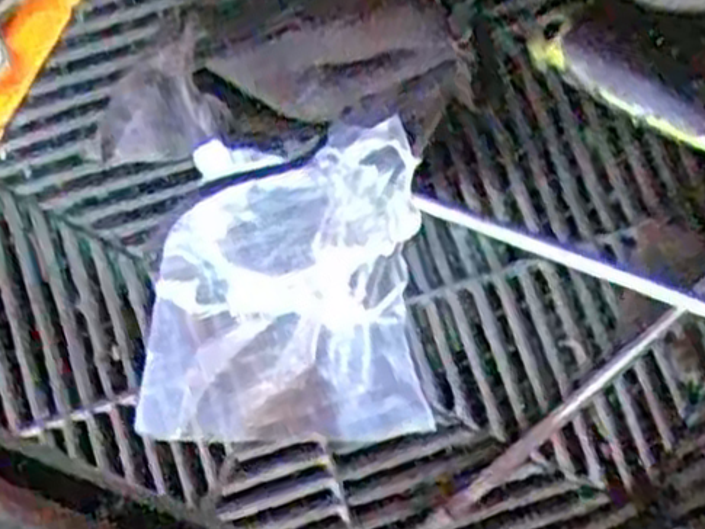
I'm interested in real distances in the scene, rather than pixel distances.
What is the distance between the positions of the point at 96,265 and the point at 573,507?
0.956ft

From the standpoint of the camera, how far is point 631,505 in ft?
1.905

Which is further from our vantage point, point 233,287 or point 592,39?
point 592,39

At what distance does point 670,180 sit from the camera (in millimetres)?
625

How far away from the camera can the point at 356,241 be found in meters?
0.526

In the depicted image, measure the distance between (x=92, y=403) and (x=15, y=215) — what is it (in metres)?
0.116

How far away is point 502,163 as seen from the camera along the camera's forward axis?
0.620m

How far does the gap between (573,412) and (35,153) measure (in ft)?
1.080

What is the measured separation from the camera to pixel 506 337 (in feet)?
1.979

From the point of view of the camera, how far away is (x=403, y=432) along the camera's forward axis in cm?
58.6

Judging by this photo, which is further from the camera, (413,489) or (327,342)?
(413,489)

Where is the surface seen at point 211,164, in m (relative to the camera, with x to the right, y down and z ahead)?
(-0.076, -0.054, 0.591)

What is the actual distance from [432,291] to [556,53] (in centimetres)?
15.4

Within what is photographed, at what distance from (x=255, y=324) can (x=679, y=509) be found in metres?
0.241

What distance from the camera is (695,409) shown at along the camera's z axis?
1.951 feet

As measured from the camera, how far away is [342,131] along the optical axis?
1.905ft

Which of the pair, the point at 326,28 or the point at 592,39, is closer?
the point at 326,28

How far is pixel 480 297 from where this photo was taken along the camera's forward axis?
0.609 metres

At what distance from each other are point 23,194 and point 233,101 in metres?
0.145

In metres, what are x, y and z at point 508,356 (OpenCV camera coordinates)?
(0.084, 0.050, 0.602)

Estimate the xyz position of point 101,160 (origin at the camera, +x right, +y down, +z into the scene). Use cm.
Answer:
(-14.1, -5.8, 61.5)
